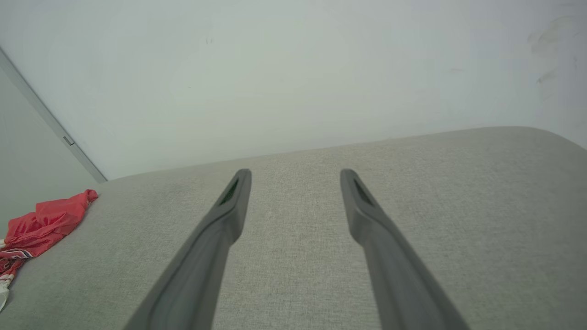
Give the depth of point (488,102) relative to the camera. That's 51.8 cm.
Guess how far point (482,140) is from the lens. Around 37.3 cm.
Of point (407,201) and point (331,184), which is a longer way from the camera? Point (331,184) is farther.
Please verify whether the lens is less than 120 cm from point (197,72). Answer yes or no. yes
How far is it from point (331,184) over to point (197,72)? It comes to 47.1 cm.
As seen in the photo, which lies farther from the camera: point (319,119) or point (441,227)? It would be point (319,119).
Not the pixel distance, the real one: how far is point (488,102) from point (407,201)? 43.9 cm or so.
